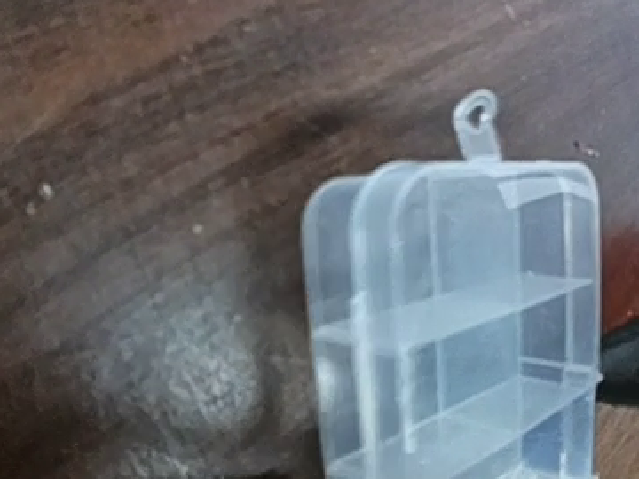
the spot at column 135, row 350 depth:
3.1 inches
the spot at column 490, row 385 to the spot at column 407, row 80 dist:
2.5 inches
the spot at column 407, row 80 to the spot at column 29, row 403 depth separation:
1.6 inches
